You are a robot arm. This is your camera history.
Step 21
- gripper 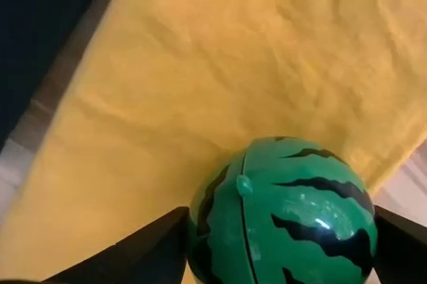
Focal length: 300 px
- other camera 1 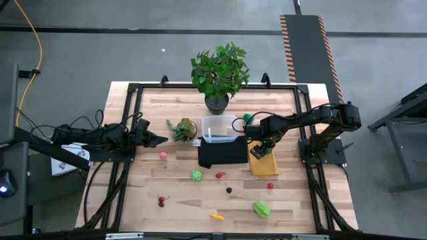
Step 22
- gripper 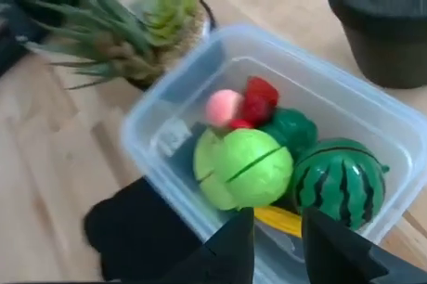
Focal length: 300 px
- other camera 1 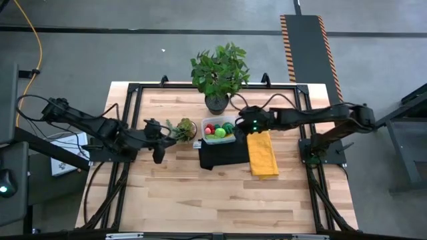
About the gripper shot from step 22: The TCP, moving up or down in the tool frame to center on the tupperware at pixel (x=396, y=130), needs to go 16 mm up.
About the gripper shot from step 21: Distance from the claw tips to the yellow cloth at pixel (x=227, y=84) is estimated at 52 mm.
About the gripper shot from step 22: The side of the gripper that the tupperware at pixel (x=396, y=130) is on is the right.
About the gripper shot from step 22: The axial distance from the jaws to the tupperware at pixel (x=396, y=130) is 68 mm.
